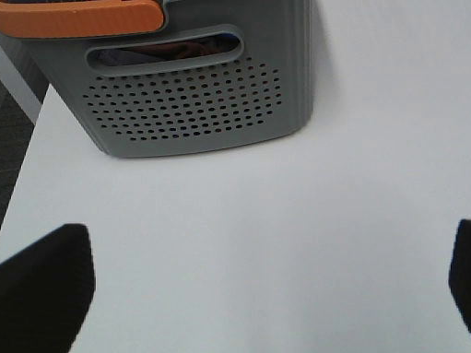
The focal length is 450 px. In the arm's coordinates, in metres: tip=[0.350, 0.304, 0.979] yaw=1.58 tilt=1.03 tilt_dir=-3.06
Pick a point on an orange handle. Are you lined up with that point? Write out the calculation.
Orange handle: pixel (71, 18)
Going straight down, the gripper lands: below the picture
Error right in the picture ~ -0.143 m
Error up in the picture ~ 0.203 m
Picture right, in the arm's axes = (cos(yaw), sin(yaw)) = (cos(1.58), sin(1.58)) = (-0.009, 1.000)
Picture up, in the arm's axes = (-sin(yaw), cos(yaw)) = (-1.000, -0.009)
Move = error right * picture right + error up * picture up = -0.143 * (-0.009, 1.000) + 0.203 * (-1.000, -0.009) = (-0.202, -0.145) m
New position = tip + move = (0.350, 0.304) + (-0.202, -0.145) = (0.148, 0.159) m
Length of the move = sqrt((-0.202)**2 + (-0.145)**2) = 0.249 m
Lined up (within 0.02 m)? 0.249 >= 0.02, so no
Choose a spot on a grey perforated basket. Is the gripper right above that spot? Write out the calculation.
Grey perforated basket: pixel (200, 82)
Going straight down, the gripper lands: below the picture
Error right in the picture ~ -0.073 m
Error up in the picture ~ 0.218 m
Picture right, in the arm's axes = (cos(yaw), sin(yaw)) = (cos(1.58), sin(1.58)) = (-0.009, 1.000)
Picture up, in the arm's axes = (-sin(yaw), cos(yaw)) = (-1.000, -0.009)
Move = error right * picture right + error up * picture up = -0.073 * (-0.009, 1.000) + 0.218 * (-1.000, -0.009) = (-0.217, -0.075) m
New position = tip + move = (0.350, 0.304) + (-0.217, -0.075) = (0.133, 0.229) m
Length of the move = sqrt((-0.217)**2 + (-0.075)**2) = 0.230 m
Lined up (within 0.02 m)? 0.230 >= 0.02, so no
